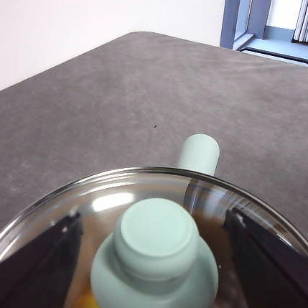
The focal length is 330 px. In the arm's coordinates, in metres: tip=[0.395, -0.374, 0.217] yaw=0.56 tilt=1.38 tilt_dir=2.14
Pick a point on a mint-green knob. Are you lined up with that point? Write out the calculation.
Mint-green knob: at (154, 245)
Spot straight below the gripper: (157, 220)
Gap right in the image ≈ -0.001 m
Gap up in the image ≈ -0.013 m
Image right, in the arm's axes = (cos(yaw), sin(yaw)) = (cos(0.56), sin(0.56)) = (0.847, 0.531)
Image up, in the arm's axes = (-sin(yaw), cos(yaw)) = (-0.531, 0.847)
Move = gap right × image right + gap up × image up = -0.001 × (0.847, 0.531) + (-0.013) × (-0.531, 0.847) = (0.006, -0.012) m
New position = tip + move = (0.395, -0.374) + (0.006, -0.012) = (0.401, -0.386) m
Length of the move = √(0.006² + (-0.012)²) = 0.013 m
Lined up (within 0.02 m)? 0.013 < 0.02, so yes
